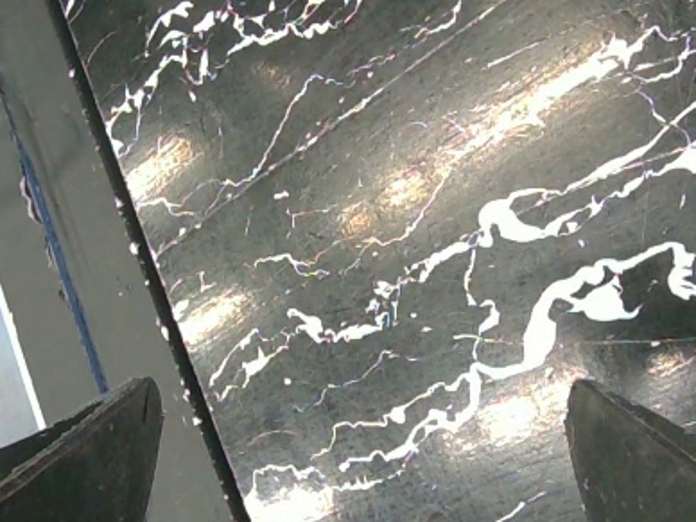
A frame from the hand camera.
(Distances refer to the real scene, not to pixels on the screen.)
(1) How far is point (x=445, y=381) away from point (x=293, y=26)? No need to be exact.
Solution: 17 cm
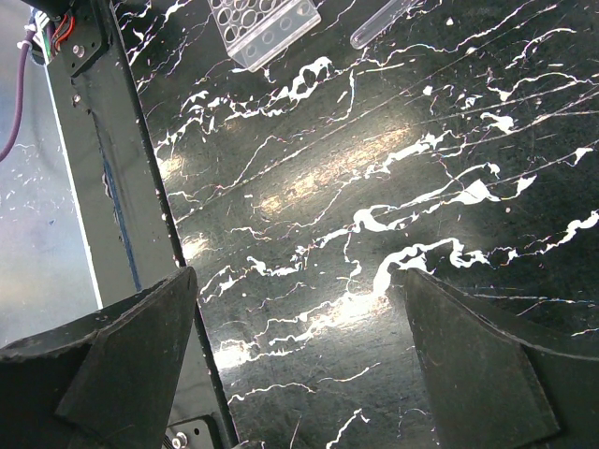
(2) How far is point (x=538, y=195) away from point (x=343, y=151)? No need to be exact.
Solution: 14 cm
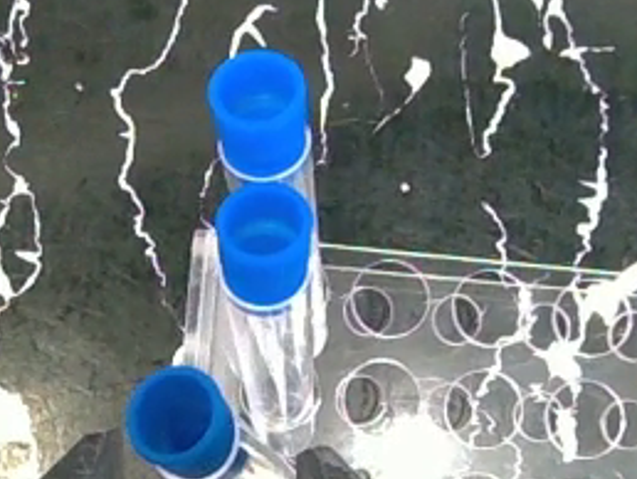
(3) How far is point (x=45, y=90) away from point (x=450, y=275)? No need to be exact.
Solution: 10 cm
